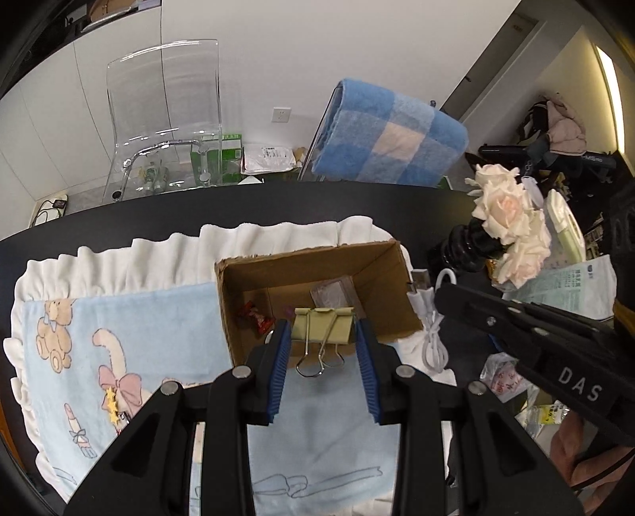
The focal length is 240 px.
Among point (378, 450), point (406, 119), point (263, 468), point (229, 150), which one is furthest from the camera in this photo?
point (229, 150)

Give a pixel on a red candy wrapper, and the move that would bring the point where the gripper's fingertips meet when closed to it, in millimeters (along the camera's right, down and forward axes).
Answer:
(255, 318), offset (-80, 31, 147)

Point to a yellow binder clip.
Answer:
(322, 326)

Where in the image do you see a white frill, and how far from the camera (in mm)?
(118, 254), 265 mm

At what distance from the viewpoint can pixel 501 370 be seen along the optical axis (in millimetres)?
327

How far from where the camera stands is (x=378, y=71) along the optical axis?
2.583 ft

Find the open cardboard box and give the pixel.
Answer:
[253,290]

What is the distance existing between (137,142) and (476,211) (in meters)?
0.985

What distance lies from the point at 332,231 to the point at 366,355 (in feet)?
0.902

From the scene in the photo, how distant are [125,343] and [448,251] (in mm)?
507

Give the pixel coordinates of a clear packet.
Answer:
(335,292)

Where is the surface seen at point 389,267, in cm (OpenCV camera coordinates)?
(7.3, 0.5, 26.1)

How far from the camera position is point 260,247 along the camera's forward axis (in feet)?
1.079

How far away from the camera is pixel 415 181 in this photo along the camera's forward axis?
644mm

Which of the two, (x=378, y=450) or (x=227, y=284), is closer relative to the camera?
(x=227, y=284)

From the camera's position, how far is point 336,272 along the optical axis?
11.84 inches

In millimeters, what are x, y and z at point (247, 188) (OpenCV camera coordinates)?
(-123, -120, 369)

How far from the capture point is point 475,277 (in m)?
0.443

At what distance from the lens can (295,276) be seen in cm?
28.0

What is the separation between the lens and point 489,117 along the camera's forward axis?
1.546 meters

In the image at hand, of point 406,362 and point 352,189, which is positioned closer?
point 406,362

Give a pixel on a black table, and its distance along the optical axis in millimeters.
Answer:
(277, 203), 374 millimeters

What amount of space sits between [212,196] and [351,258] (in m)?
0.244
